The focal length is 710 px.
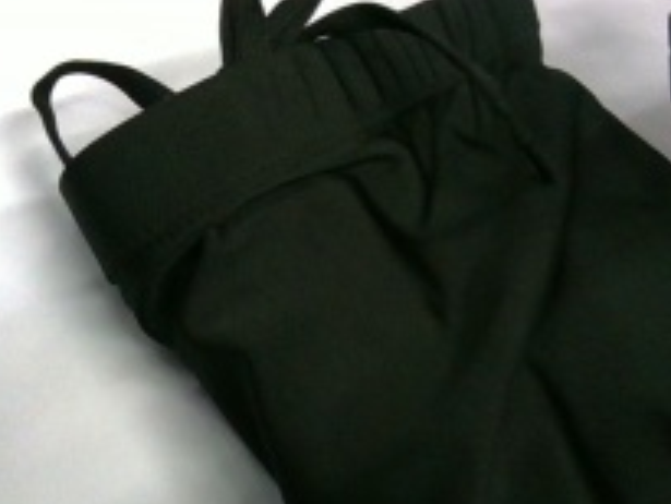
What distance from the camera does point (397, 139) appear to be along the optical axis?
0.187 m

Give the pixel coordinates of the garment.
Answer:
(456, 319)

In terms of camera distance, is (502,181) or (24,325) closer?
(24,325)

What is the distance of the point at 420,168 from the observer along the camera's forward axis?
0.630ft

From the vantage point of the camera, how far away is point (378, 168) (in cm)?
18.0

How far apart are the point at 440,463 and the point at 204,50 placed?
0.477 ft

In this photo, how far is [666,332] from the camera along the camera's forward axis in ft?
0.641

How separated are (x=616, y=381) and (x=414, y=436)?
6.3 cm

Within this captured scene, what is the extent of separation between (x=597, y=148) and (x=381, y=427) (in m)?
0.136

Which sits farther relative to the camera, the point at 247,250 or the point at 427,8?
the point at 427,8

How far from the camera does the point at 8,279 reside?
154 millimetres

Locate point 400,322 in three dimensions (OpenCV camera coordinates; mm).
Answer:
(14, 16, 160)

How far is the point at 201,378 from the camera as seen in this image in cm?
14.3

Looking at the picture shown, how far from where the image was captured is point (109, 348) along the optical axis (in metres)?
0.153

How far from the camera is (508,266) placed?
0.607 ft

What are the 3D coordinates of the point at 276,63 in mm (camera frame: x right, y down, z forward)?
(-14, -42, 160)

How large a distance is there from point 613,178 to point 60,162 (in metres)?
0.165

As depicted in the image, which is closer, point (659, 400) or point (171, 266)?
point (171, 266)
